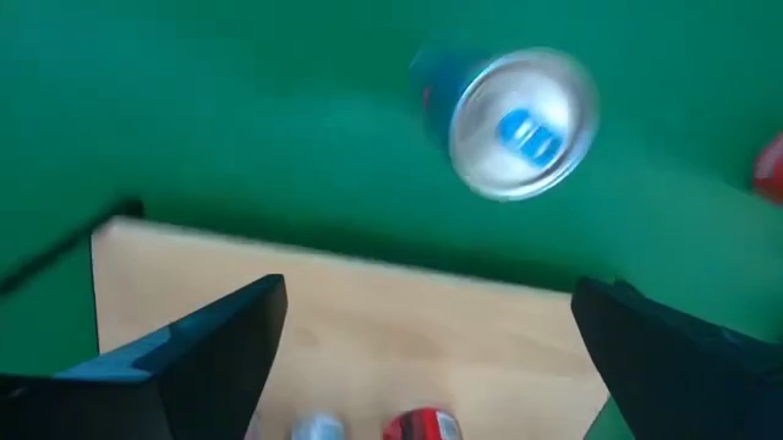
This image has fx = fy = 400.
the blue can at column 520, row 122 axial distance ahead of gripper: 5.1 centimetres
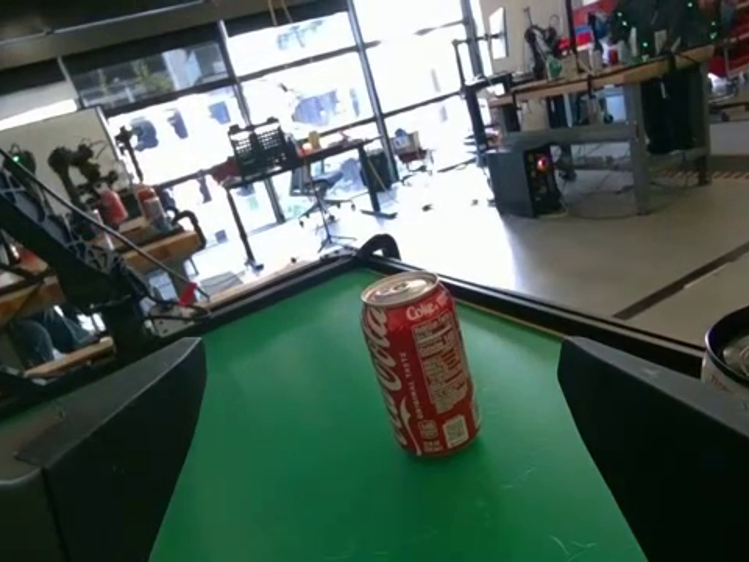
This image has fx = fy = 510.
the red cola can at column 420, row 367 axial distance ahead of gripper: 18.9 centimetres
